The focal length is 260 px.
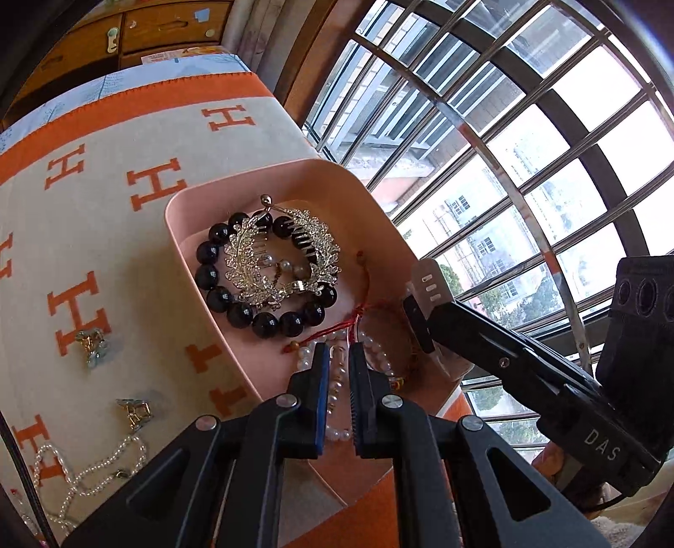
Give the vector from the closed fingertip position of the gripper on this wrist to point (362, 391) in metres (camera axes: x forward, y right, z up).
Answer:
(-0.045, 0.010, -0.002)

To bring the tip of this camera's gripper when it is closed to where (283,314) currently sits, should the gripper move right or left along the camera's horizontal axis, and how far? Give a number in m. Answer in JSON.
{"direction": "left", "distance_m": 0.030}

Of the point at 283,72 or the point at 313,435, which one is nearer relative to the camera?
the point at 313,435

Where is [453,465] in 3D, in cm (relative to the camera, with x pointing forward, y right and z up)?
(6.0, 3.7, -5.6)

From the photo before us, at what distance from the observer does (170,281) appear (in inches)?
5.38

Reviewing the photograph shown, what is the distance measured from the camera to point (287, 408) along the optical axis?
76 millimetres

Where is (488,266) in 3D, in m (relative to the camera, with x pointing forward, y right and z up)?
(0.461, 0.311, 0.041)

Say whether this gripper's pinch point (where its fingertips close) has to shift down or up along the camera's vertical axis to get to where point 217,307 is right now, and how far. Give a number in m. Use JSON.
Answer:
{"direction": "up", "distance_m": 0.023}

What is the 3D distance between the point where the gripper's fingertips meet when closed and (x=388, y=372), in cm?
6.0

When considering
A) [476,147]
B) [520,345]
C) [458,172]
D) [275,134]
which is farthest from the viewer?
[458,172]

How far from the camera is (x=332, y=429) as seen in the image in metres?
0.14

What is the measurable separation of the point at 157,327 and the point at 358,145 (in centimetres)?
64.7

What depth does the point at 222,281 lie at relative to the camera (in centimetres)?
14.3

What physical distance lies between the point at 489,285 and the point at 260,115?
1.621 feet

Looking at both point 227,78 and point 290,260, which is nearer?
point 290,260

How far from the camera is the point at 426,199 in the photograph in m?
0.52

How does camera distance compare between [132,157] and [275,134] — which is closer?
[132,157]

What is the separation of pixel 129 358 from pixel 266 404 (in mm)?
100

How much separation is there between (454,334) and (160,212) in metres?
0.20

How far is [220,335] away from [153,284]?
0.08 metres

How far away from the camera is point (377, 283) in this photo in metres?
0.20

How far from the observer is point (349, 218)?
0.19m

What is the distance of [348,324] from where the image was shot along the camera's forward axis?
16.3 centimetres

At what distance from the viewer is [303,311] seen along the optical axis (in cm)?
15.5

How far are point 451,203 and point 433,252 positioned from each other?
0.12 m

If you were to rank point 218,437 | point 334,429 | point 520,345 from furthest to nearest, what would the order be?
point 334,429 > point 520,345 > point 218,437

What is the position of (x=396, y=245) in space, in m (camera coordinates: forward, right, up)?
(0.172, 0.041, 0.028)
